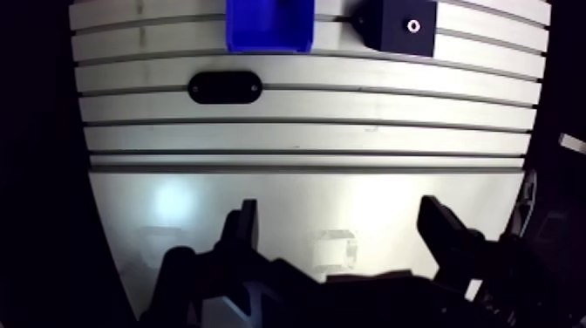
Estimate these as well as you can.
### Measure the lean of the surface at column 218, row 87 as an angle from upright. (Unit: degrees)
67

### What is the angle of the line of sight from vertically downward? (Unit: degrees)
23

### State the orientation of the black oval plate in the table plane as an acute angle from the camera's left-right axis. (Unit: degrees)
2

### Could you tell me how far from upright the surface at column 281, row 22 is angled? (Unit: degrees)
86

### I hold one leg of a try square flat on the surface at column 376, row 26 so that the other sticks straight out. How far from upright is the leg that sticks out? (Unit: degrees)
83

